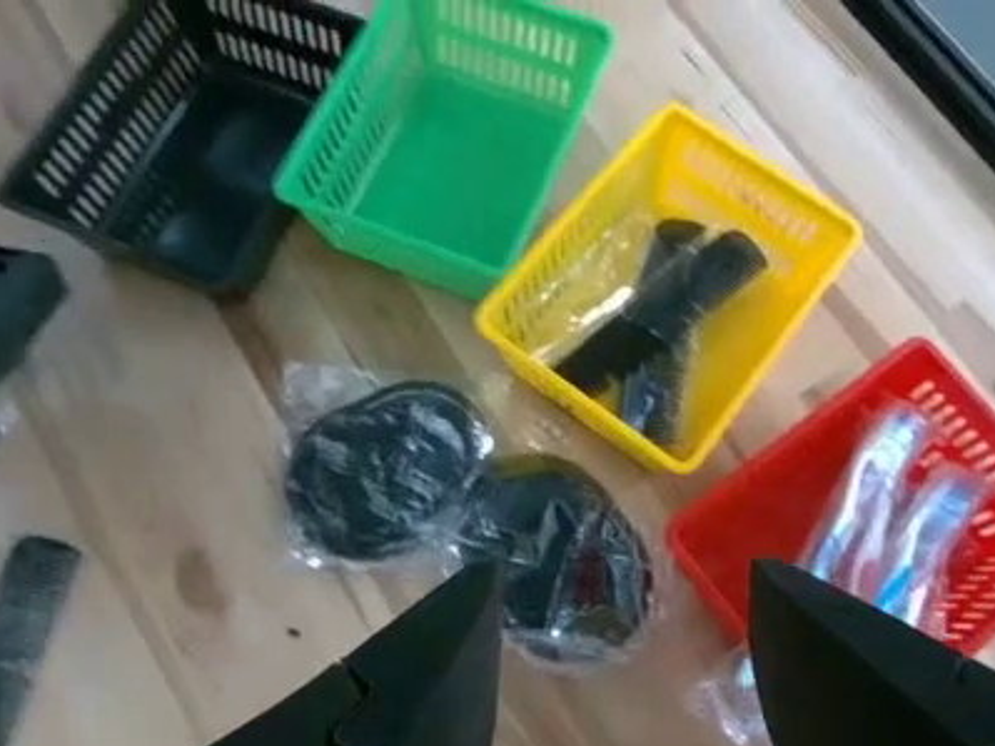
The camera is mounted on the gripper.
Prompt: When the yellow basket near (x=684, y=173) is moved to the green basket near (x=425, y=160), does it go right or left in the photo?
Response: left

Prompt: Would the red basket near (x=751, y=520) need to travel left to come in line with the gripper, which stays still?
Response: Yes.

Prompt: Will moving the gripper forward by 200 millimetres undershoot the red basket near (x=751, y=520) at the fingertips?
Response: Yes.

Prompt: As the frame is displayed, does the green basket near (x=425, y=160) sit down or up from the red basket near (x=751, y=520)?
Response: up

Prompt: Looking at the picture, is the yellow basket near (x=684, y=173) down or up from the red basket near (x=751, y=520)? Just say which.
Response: up

